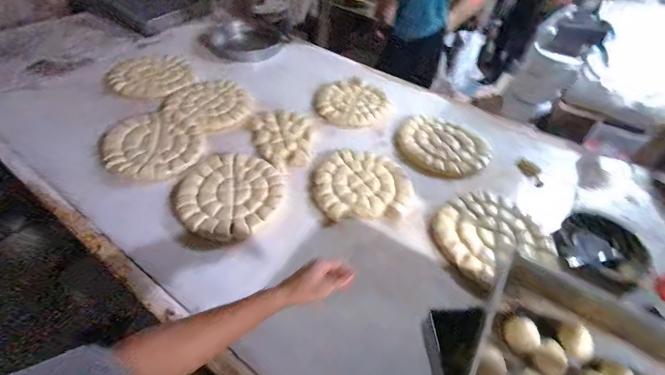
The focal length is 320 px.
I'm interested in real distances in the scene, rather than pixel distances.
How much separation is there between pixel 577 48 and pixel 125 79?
266.4 centimetres

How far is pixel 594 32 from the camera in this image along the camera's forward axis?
2.08 metres

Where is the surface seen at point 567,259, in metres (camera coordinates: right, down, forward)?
(0.548, 0.168, 0.739)

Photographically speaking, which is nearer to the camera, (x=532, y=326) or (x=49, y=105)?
(x=532, y=326)

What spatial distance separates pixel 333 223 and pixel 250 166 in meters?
0.29

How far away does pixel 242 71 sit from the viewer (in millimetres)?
1380

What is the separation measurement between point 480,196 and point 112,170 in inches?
39.07

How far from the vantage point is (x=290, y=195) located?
0.82 m

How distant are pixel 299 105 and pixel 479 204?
0.90m

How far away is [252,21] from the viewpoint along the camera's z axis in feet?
5.20

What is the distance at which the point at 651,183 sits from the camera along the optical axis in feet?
3.12

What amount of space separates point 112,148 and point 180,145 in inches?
7.01

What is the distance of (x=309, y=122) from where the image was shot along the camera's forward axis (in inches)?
41.89

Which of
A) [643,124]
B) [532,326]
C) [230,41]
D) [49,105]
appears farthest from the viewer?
[643,124]

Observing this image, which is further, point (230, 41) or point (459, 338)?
point (230, 41)

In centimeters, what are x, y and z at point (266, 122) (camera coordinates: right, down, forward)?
(-21.8, -21.5, 104.4)

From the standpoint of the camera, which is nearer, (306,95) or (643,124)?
(306,95)

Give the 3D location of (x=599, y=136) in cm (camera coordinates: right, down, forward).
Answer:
(167.0, -31.6, 197.7)

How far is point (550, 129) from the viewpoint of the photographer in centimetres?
233.8

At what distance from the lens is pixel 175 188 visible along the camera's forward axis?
0.80m

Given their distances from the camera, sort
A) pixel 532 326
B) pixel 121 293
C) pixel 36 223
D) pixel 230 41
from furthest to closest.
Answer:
pixel 230 41
pixel 36 223
pixel 121 293
pixel 532 326

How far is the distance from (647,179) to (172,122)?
144.4 cm

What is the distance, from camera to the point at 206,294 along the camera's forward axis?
68.2cm
